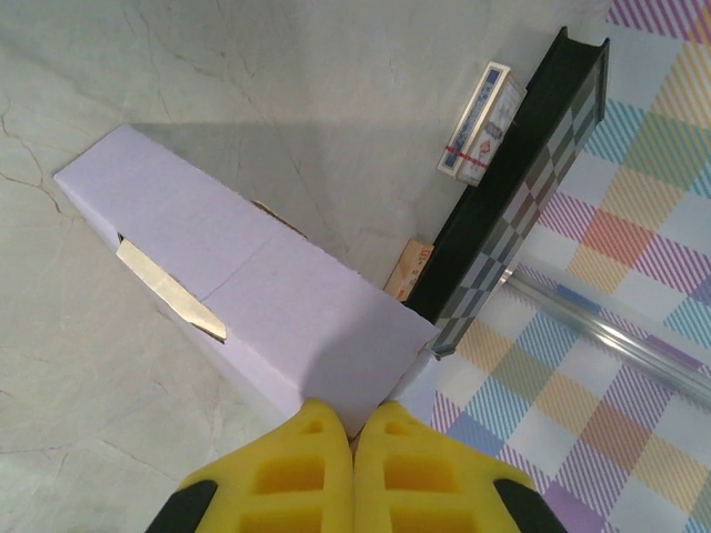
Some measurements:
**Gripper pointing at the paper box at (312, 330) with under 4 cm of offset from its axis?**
yes

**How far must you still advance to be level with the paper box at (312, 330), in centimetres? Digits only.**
1.8

